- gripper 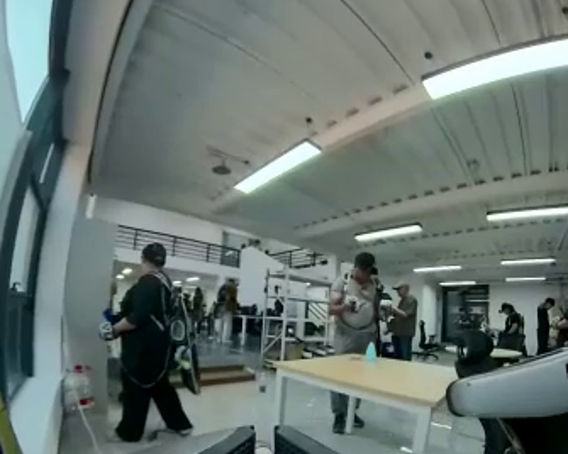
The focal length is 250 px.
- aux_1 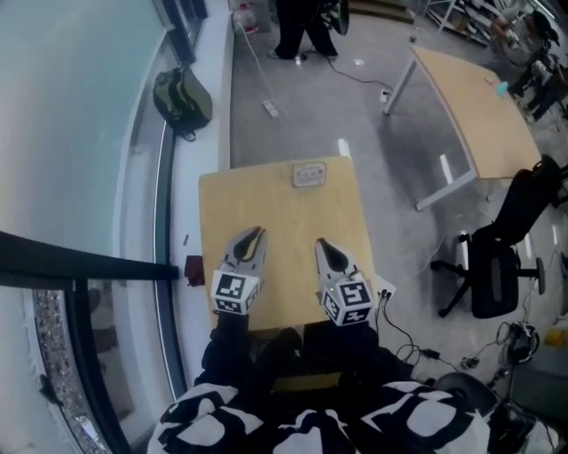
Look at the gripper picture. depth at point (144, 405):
1.37 metres
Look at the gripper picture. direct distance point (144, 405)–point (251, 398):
1.54 metres
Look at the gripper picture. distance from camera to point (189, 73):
1.95 metres
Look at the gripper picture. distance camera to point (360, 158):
2.96 metres
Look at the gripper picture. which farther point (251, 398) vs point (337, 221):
point (337, 221)
